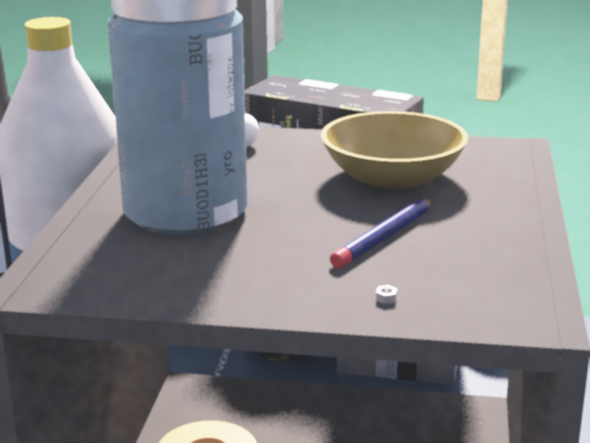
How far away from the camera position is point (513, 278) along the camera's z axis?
0.559 metres

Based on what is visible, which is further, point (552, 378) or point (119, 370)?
point (119, 370)

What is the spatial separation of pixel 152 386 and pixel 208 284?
0.976 ft

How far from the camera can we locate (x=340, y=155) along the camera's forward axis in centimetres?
65.3

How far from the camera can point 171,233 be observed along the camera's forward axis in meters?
0.609

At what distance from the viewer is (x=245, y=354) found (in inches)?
36.54

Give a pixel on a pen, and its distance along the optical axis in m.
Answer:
(379, 233), 0.592 m

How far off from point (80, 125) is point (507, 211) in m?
0.296

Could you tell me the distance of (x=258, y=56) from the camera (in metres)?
3.110

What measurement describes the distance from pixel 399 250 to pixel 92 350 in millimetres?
217

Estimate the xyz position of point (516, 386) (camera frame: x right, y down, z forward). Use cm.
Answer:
(15.5, 11.5, 74.5)

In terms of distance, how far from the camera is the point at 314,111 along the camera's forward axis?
903 millimetres

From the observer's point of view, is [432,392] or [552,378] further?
[432,392]

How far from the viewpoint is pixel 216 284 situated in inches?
21.84

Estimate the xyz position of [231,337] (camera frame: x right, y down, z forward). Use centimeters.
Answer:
(-3.1, 5.6, 51.8)

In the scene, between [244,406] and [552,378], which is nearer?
[552,378]

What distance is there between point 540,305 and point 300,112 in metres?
0.418

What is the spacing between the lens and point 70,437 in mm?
646
